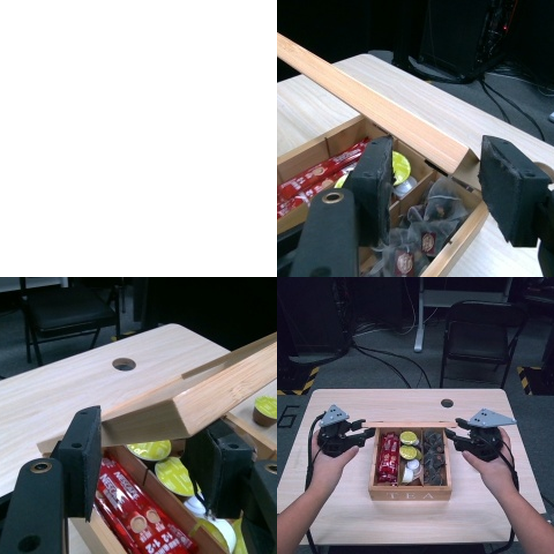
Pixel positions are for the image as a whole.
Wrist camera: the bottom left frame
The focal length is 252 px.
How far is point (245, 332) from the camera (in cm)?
105.8
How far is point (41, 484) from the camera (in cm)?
6.3
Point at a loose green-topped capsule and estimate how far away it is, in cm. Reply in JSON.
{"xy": [272, 409], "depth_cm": 39.8}
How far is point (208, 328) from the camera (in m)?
1.23
